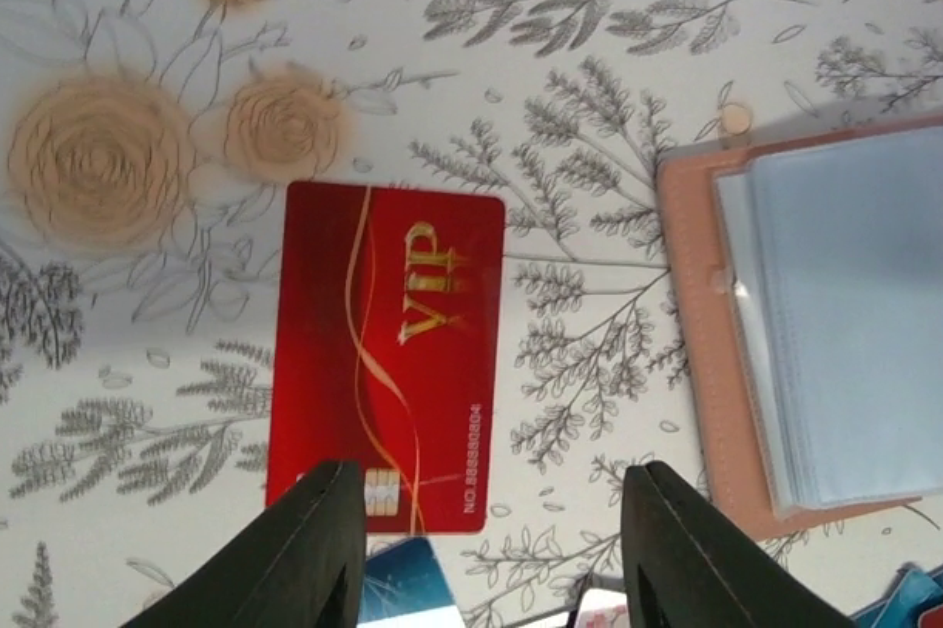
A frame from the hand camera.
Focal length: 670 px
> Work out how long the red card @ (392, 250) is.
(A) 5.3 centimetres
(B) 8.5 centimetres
(B) 8.5 centimetres
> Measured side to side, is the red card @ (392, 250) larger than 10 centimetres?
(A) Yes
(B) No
(B) No
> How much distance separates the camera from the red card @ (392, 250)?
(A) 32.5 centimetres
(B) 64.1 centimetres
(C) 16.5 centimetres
(C) 16.5 centimetres
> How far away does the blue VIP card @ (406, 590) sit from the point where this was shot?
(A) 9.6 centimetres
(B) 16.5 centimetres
(B) 16.5 centimetres
